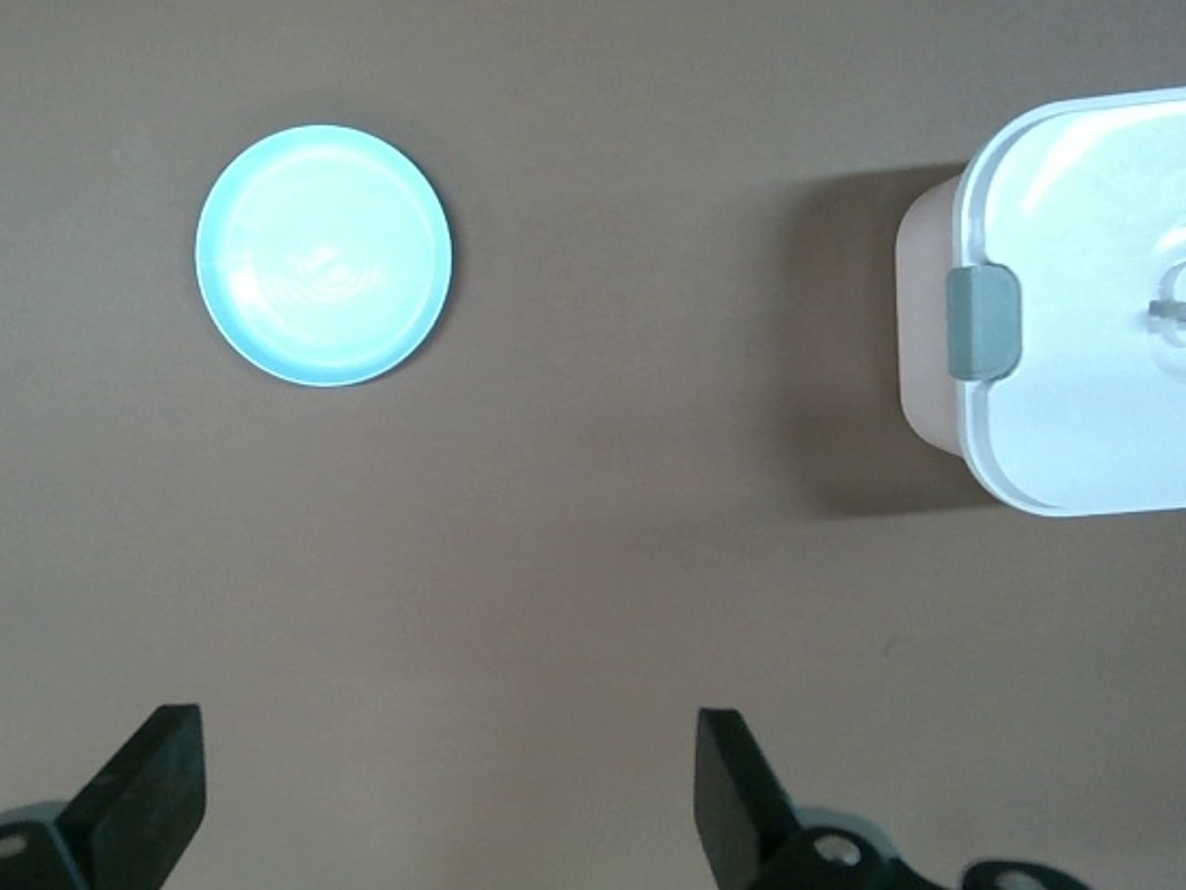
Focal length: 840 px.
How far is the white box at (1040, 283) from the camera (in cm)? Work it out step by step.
Physical size ≈ 23.4 cm
Opposite edges: (1040, 106), (1040, 515)
Size in pixels = 515 - 106 = 409 px
Depth = focal length · physical size / size in pixels = 840 · 23.4 / 409 = 48.1 cm
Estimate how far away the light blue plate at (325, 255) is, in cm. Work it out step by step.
Physical size ≈ 18.6 cm
Opposite edges: (324, 126), (324, 385)
Size in pixels = 385 - 126 = 259 px
Depth = focal length · physical size / size in pixels = 840 · 18.6 / 259 = 60.3 cm
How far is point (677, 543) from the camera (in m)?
0.652
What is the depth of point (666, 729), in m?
0.672
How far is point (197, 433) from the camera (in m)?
0.640
